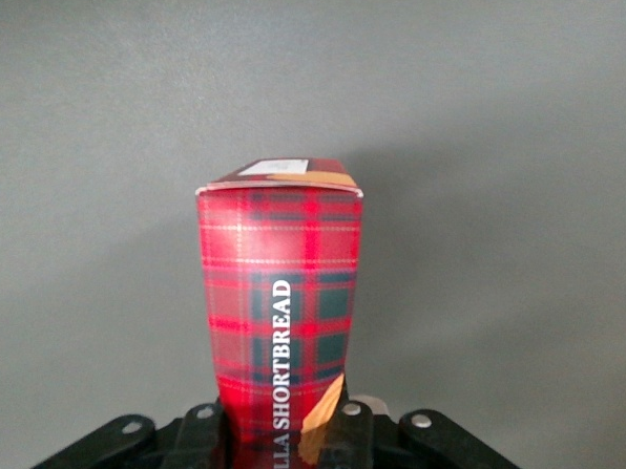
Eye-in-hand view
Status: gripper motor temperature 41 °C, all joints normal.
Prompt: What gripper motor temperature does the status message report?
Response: The gripper motor temperature is reported as 41 °C.

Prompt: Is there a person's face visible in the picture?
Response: No, there isn't

Prompt: Roughly how far is the box at x=282, y=313 from pixel x=204, y=236 in the actual scene? Roughly is fine. Use a full sentence.
Response: The 3D distance between the box at x=282, y=313 and pixel x=204, y=236 comes to 1 in.

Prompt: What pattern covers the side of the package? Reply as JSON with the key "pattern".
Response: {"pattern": "tartan plaid"}

Prompt: How much farther from the viewer is pixel x=346, y=7 than pixel x=204, y=236? Roughly is fine. Use a full sentence.
Response: Subtracting the depth of pixel x=204, y=236 from that of pixel x=346, y=7 gives 7 in.

Prompt: Where along the depth axis is the box at x=282, y=313, counting from the camera? Roughly is fine. Use a full sentence.
Response: The depth of the box at x=282, y=313 is 4 in.

Prompt: How far from the camera would you say pixel x=369, y=192 is? Roughly is fine. Use a full sentence.
Response: The z-distance from the camera to pixel x=369, y=192 is 13 in.

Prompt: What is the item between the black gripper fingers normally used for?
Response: Packaging shortbread

